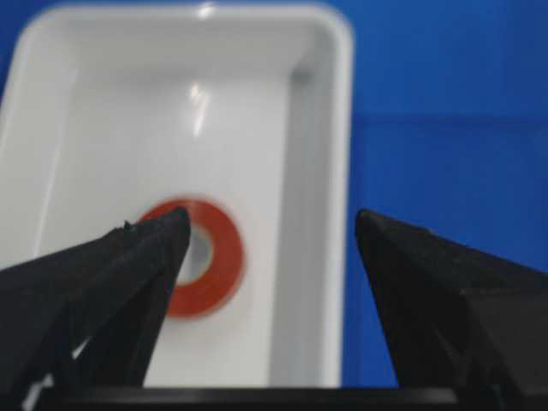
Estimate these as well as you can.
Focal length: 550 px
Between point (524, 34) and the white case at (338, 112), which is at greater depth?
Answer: Point (524, 34).
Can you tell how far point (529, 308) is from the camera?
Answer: 8.9 centimetres.
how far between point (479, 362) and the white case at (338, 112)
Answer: 26.0 centimetres.
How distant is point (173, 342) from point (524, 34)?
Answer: 32.5 centimetres.
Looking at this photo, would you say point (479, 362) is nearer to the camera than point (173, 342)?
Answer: Yes.
